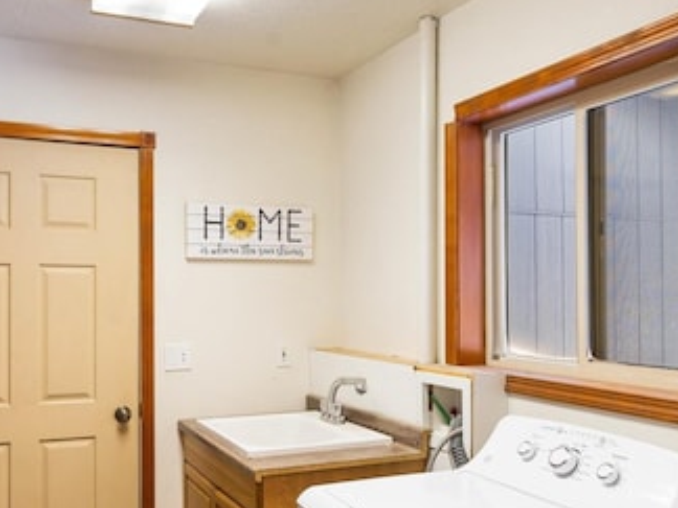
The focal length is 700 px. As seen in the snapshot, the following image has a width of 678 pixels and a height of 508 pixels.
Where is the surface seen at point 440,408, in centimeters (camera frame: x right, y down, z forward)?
(35, 54, 244)

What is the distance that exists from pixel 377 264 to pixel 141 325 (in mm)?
1038

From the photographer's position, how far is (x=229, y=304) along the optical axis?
3.08 meters

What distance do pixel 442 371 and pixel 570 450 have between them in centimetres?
66

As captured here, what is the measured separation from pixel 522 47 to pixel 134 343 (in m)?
1.85

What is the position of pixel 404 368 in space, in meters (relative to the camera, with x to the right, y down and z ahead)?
(0.23, 0.42, 2.55)

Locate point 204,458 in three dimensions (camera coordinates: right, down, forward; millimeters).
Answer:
(-526, 797, 2646)

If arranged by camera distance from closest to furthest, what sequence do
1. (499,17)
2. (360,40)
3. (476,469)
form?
1. (476,469)
2. (499,17)
3. (360,40)

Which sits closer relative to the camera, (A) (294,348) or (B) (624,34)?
(B) (624,34)

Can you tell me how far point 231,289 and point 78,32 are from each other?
3.94 ft

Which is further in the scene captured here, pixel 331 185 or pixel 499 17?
pixel 331 185

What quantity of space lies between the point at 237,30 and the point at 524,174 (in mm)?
1204

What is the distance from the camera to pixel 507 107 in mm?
2396

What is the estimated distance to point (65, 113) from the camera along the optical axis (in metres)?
2.82

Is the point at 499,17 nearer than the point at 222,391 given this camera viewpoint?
Yes

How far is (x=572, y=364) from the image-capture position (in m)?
2.28

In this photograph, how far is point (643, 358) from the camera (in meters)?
2.07

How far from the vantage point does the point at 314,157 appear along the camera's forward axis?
332 cm

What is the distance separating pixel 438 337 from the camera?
2.64 m

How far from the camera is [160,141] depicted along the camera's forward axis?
299cm

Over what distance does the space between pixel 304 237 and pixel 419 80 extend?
893 millimetres

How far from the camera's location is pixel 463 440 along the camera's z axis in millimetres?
2232

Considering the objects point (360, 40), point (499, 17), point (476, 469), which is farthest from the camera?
point (360, 40)
